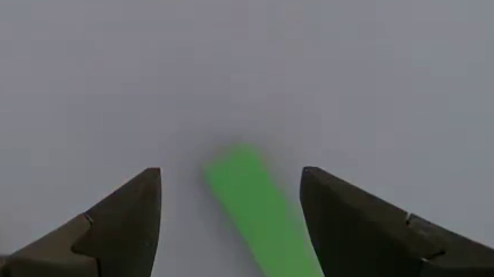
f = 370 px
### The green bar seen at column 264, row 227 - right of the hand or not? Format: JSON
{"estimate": true}

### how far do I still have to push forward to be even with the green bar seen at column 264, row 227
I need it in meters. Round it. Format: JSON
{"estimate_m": 0.04}

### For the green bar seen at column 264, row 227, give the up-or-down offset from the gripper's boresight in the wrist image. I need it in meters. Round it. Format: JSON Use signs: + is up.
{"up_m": -0.05}

